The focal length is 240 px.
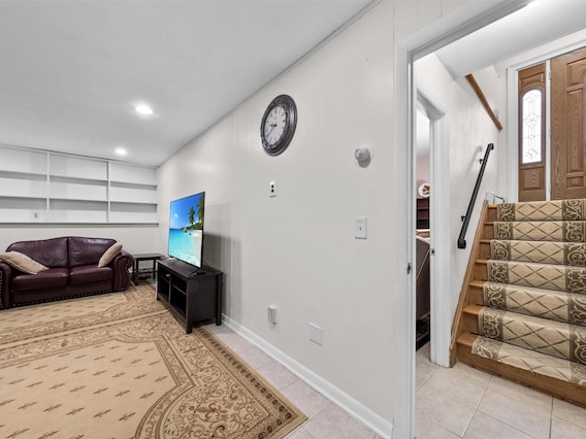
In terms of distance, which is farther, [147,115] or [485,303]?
[147,115]

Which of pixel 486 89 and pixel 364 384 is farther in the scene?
pixel 486 89

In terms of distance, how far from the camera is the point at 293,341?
6.19ft

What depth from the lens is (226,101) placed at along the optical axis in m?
2.53

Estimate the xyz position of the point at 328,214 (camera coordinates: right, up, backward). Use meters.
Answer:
(0.24, 0.03, -1.64)

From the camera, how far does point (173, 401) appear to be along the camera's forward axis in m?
1.51

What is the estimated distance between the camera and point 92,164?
4.62 metres

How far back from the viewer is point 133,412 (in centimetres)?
141

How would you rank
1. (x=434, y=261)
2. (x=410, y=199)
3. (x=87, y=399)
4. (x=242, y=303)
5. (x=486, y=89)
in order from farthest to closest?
(x=486, y=89), (x=242, y=303), (x=434, y=261), (x=87, y=399), (x=410, y=199)

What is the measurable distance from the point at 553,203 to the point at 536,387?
2070 mm

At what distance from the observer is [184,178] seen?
3929mm

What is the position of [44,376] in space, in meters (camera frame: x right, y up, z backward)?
(-1.80, -1.14, -1.72)

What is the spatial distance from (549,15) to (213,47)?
2220 mm

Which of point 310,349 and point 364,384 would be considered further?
point 310,349

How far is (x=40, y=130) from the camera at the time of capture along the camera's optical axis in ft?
10.7

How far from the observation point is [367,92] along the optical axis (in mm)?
1446

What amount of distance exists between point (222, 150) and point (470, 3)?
242 cm

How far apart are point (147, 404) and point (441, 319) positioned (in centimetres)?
215

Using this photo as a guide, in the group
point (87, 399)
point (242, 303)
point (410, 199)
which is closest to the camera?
point (410, 199)

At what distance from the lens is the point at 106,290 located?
12.2 feet

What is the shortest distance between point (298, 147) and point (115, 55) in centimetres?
156

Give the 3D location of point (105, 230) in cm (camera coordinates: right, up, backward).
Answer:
(-370, -22, -472)

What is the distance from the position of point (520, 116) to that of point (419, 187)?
6.97 feet
